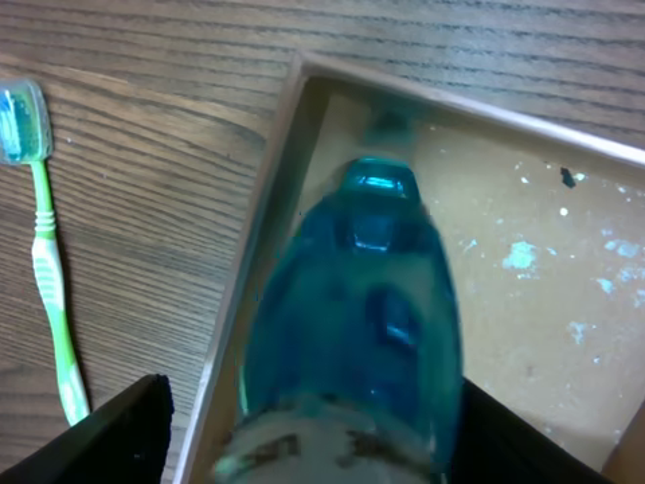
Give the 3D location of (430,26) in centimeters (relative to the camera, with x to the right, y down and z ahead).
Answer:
(4.3, -8.7, 17.8)

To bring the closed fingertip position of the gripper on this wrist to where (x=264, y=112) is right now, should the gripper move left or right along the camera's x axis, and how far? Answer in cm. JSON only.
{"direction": "left", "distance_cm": 2.0}

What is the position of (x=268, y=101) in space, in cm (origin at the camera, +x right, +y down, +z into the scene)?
(-2.4, -6.2, 19.0)

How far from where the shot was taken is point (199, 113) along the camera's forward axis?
0.632 feet

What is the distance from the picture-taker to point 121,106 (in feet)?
0.637

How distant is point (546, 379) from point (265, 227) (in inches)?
5.93

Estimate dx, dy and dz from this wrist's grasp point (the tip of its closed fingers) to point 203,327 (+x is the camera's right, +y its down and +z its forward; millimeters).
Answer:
(-55, 9, 125)

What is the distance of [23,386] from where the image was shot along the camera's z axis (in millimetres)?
237

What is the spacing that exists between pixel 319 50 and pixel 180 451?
221 millimetres

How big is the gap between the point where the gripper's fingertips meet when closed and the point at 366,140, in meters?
0.126

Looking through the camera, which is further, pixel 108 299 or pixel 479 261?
pixel 108 299

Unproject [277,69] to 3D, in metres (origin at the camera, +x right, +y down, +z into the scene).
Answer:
(-0.020, -0.074, 0.186)

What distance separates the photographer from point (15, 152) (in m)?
0.184

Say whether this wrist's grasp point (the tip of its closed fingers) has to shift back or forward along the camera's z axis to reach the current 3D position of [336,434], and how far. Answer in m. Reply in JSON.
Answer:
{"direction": "back", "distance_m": 0.026}

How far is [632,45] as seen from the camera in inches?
6.90

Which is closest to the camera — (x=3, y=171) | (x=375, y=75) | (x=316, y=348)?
(x=316, y=348)

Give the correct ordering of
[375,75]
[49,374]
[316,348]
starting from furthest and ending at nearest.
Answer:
[49,374] → [375,75] → [316,348]

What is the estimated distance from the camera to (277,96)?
18.9 cm

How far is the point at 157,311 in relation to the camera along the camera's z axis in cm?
21.9

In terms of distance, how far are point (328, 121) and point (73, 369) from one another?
183mm

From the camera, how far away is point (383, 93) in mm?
184

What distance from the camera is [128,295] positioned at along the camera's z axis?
218 mm

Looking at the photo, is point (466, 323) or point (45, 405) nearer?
point (466, 323)

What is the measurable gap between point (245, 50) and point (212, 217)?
0.076 meters

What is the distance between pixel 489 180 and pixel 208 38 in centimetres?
13.5

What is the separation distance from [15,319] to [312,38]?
21.2 cm

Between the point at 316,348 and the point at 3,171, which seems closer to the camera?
the point at 316,348
